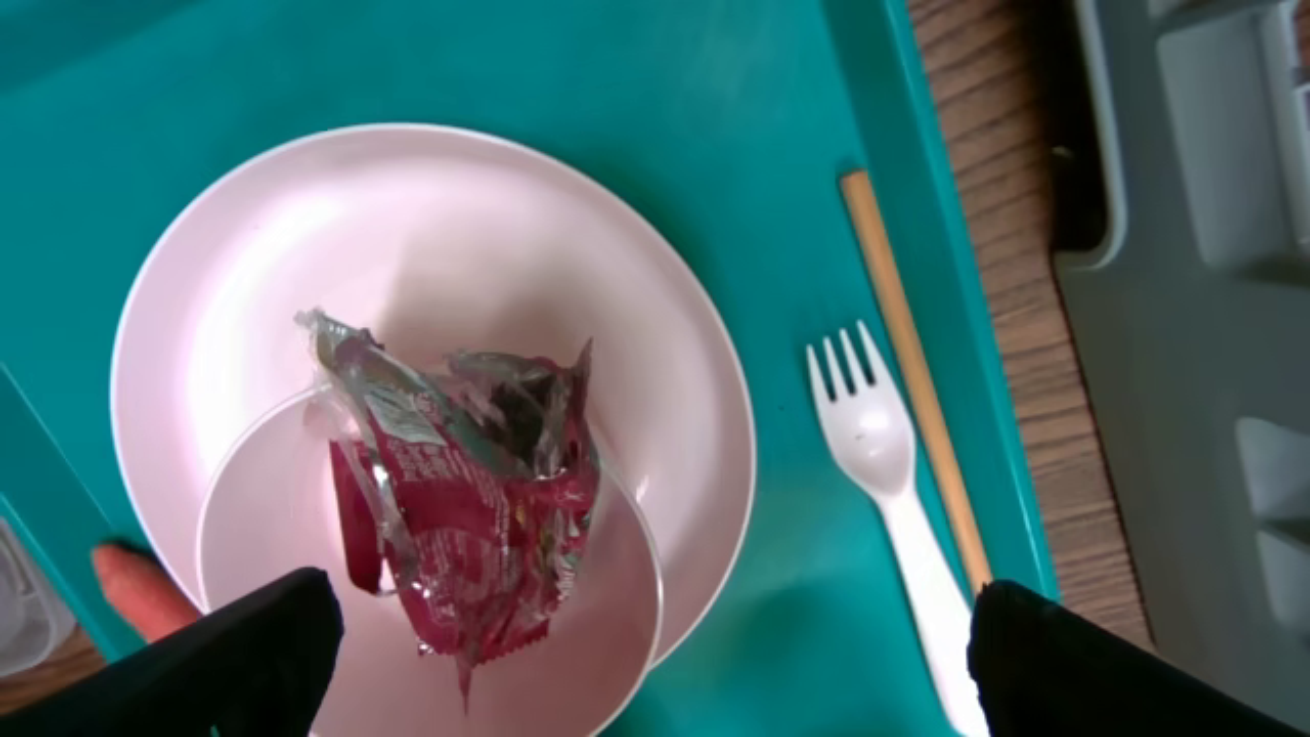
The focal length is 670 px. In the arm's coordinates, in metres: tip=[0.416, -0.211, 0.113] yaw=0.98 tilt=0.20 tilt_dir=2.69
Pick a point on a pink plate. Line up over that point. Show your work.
Pink plate: pixel (420, 228)
Going straight down, the gripper lands at: (663, 394)
Offset right in the picture ≈ -0.070 m
Offset up in the picture ≈ 0.048 m
Picture right, in the arm's axes = (cos(yaw), sin(yaw)) = (cos(0.98), sin(0.98)) = (0.557, 0.830)
Picture up, in the arm's axes = (-sin(yaw), cos(yaw)) = (-0.830, 0.557)
Move = offset right * picture right + offset up * picture up = -0.070 * (0.557, 0.830) + 0.048 * (-0.830, 0.557) = (-0.079, -0.031) m
Target = tip + move = (0.416, -0.211) + (-0.079, -0.031) = (0.337, -0.242) m
Length of the move = sqrt((-0.079)^2 + (-0.031)^2) = 0.085 m
Already lined up (within 0.02 m)? 0.085 >= 0.02, so no
